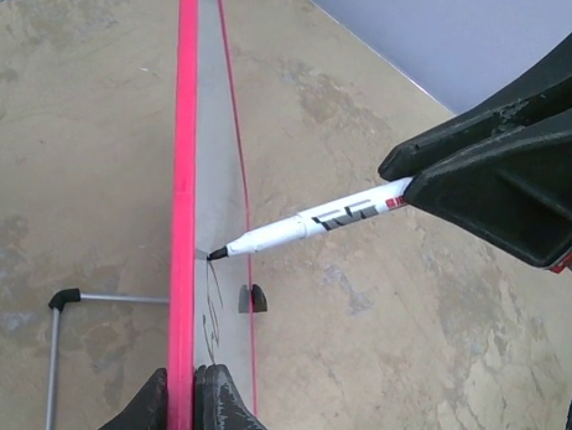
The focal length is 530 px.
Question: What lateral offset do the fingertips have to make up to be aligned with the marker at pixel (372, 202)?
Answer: right 6.3 centimeters

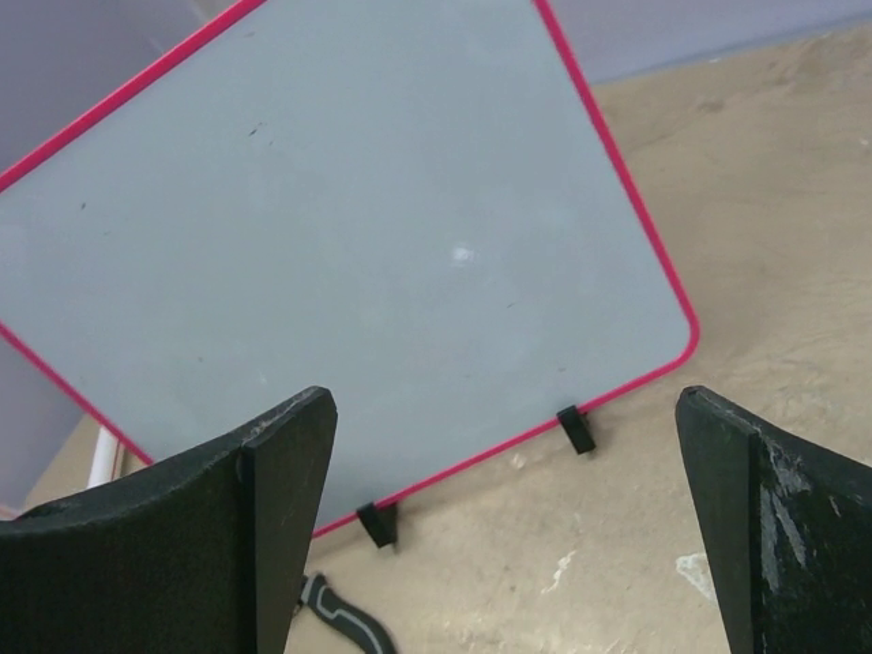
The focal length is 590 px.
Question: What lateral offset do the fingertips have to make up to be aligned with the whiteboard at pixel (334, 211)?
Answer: left 9.0 centimeters

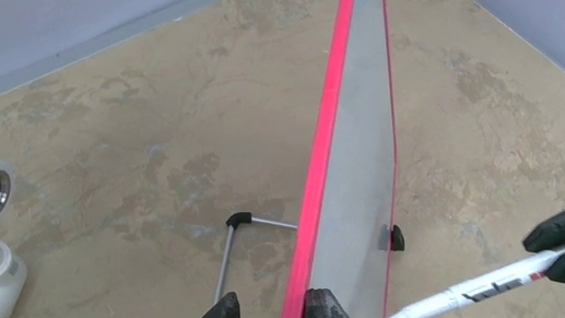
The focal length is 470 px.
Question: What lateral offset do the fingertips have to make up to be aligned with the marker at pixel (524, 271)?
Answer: right 9.9 centimeters

